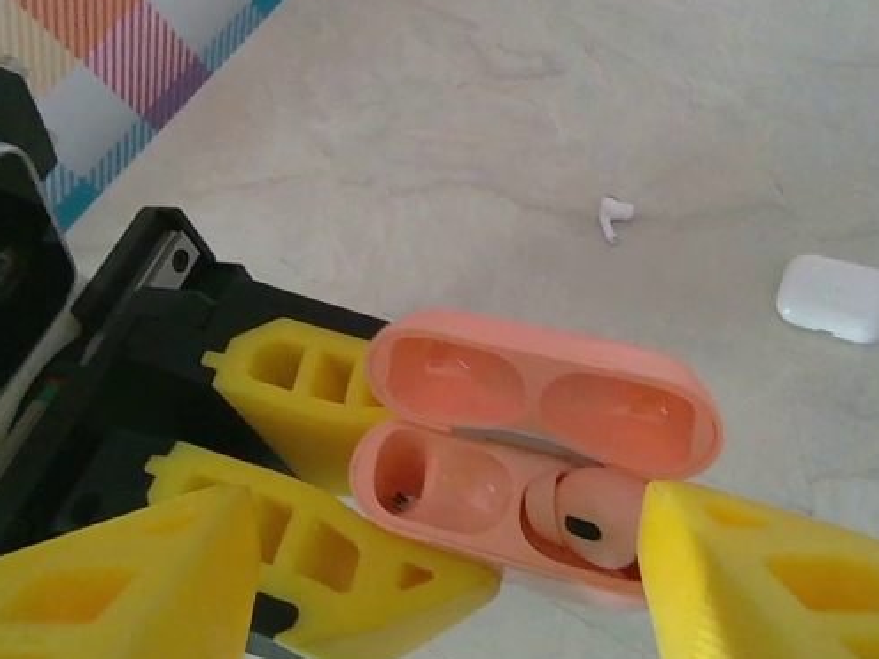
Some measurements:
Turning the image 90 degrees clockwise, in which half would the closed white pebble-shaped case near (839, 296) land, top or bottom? bottom
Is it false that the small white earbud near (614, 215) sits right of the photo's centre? no
